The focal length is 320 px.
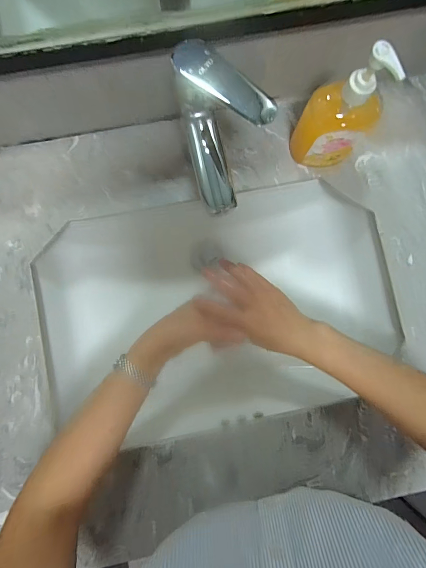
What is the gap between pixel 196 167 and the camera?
0.35 meters

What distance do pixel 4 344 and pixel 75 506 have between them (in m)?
0.25

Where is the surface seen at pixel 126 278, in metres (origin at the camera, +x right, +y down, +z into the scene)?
(-0.164, -0.011, 0.595)

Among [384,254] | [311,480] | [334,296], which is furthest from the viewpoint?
[334,296]

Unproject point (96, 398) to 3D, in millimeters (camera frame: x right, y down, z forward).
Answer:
(-125, 123, 338)

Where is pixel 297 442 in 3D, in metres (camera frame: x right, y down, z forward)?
(0.118, 0.223, 0.442)

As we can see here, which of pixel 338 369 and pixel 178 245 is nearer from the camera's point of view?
pixel 338 369

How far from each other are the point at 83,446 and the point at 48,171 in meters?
0.37

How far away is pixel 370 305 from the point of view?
51.6 cm

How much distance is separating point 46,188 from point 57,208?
0.108 ft

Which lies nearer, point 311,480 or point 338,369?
point 338,369

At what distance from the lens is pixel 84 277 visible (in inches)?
21.51

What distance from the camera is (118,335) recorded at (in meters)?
0.57

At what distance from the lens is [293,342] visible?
1.242 feet

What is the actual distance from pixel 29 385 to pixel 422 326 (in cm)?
56.4

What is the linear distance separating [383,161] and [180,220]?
0.36m

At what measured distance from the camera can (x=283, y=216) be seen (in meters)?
0.59

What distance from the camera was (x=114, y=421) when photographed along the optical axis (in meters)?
0.34

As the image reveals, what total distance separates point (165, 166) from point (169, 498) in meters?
0.47

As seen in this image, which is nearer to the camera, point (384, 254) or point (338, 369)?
point (338, 369)

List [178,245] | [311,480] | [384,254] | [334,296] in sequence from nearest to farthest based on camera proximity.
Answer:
[311,480]
[384,254]
[334,296]
[178,245]

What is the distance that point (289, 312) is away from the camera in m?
0.39

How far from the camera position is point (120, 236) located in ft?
1.90
